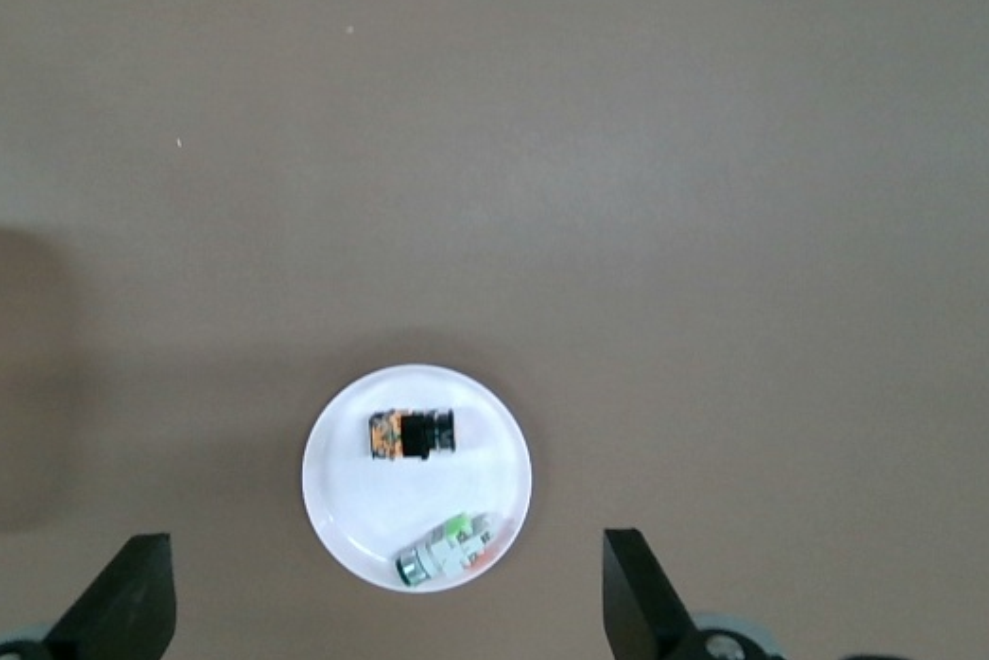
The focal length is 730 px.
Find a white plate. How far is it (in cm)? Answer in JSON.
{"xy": [369, 507], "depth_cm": 60.4}
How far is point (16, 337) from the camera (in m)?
0.61
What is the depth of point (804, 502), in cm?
59.5
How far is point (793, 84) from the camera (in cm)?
58.4
